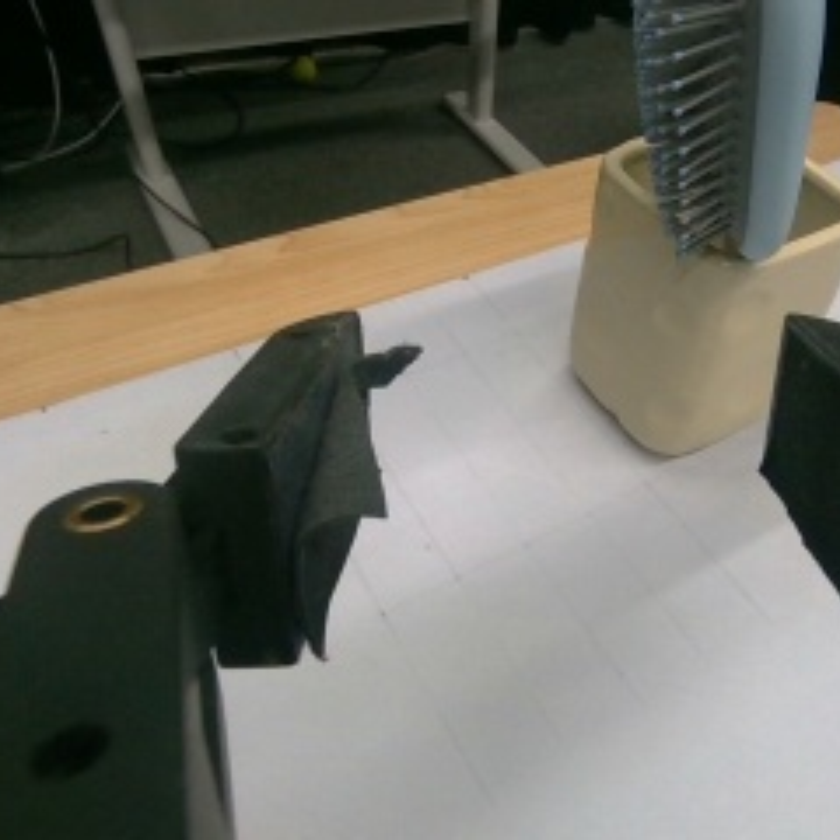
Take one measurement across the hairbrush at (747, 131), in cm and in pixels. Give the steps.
Real span ≈ 4.2 cm
Edge pixels: (645, 131), (806, 131)
Span in pixels = 806 - 645 = 161 px
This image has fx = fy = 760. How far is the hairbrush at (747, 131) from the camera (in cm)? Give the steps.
Distance from the camera = focal length × real span / span in pixels = 760 × 4.2 / 161 = 19.8 cm
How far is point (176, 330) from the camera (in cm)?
37.6
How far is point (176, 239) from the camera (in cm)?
137.9
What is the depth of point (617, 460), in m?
0.327
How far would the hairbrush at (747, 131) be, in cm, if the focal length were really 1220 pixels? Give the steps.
Distance from the camera = focal length × real span / span in pixels = 1220 × 4.2 / 161 = 31.8 cm
